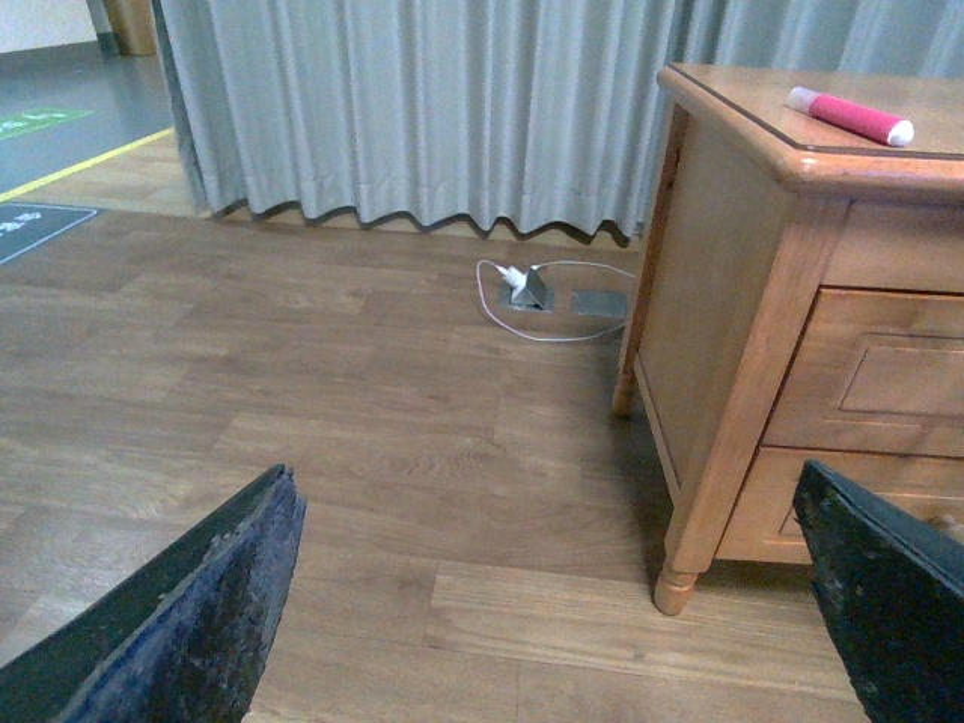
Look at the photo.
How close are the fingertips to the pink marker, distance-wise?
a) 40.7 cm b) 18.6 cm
a) 40.7 cm
